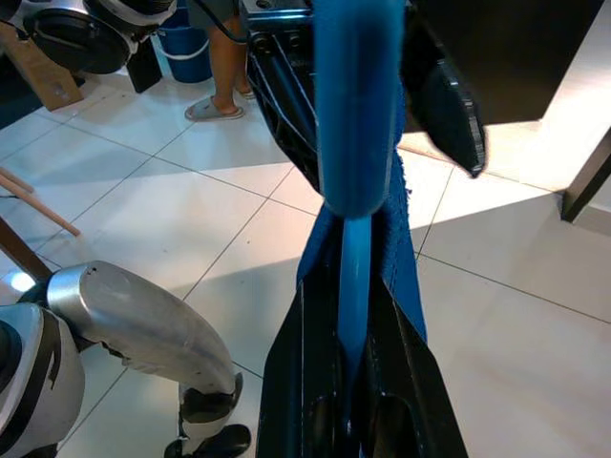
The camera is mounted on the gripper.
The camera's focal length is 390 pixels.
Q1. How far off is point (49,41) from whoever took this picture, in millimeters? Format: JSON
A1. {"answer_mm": 267}

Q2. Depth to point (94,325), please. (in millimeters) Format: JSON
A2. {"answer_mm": 349}

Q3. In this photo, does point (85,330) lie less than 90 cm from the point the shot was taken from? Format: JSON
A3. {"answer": true}

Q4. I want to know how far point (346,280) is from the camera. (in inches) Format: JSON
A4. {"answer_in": 2.9}

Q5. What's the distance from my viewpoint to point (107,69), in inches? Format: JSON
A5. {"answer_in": 11.7}

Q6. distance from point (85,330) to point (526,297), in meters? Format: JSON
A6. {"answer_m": 1.042}

